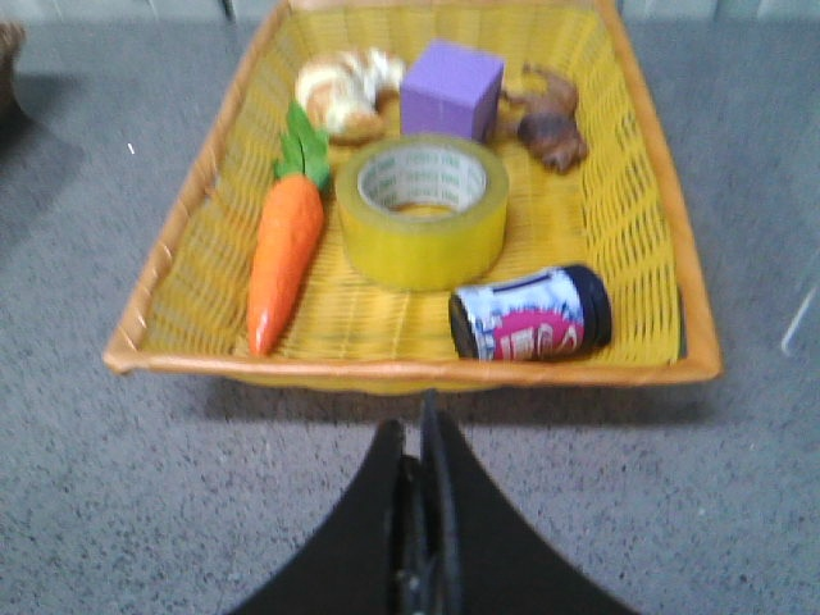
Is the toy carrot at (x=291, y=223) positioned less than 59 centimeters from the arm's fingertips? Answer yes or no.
yes

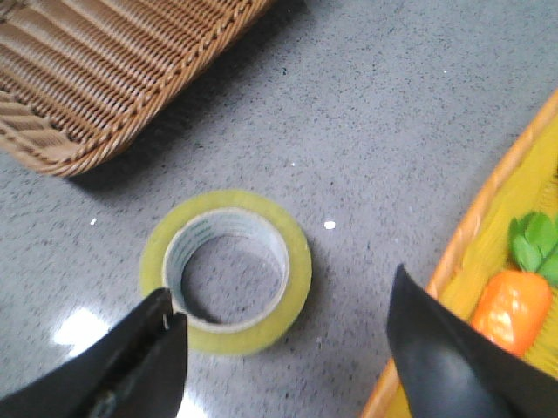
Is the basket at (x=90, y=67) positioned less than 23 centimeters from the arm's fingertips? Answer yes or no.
no

